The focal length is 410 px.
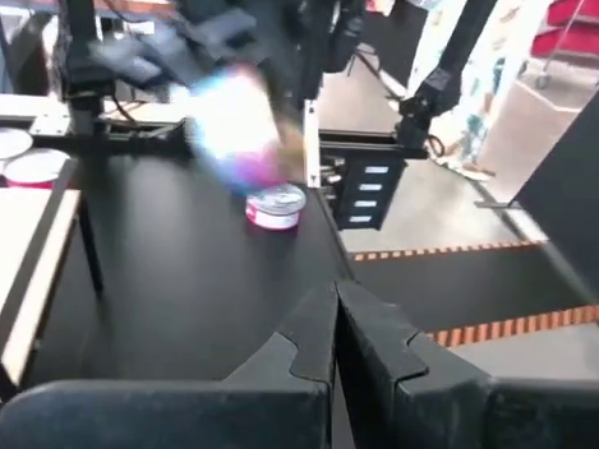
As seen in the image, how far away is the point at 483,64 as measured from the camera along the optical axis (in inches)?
101.05

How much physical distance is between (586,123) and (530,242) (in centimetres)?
65.4

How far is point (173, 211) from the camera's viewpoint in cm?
60.6

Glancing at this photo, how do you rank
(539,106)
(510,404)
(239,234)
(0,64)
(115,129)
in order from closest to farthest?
(510,404) < (239,234) < (115,129) < (0,64) < (539,106)

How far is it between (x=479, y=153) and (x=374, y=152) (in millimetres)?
2253

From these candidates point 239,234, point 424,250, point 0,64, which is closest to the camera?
point 239,234

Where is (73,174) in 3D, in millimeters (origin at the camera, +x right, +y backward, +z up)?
(-194, -354, 43)

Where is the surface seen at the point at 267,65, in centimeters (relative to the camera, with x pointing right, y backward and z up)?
(-2.2, -28.4, 10.9)

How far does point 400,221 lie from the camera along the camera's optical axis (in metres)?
2.175

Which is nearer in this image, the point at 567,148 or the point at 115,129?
the point at 115,129

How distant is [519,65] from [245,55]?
8.665ft

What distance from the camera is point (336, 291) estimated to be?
9.6 centimetres

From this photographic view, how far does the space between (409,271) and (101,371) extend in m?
1.618

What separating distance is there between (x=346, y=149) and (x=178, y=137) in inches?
12.45

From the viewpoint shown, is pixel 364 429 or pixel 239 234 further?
pixel 239 234

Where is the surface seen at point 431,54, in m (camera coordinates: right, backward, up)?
(1.013, -3.184, 1.313)

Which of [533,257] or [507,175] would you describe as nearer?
[533,257]

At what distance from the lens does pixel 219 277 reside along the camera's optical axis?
522mm

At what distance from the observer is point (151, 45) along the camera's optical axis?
285mm

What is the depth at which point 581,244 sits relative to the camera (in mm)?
1990

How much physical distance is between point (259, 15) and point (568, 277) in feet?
7.290

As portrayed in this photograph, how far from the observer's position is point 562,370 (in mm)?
1592

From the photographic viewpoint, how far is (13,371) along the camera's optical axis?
232 millimetres
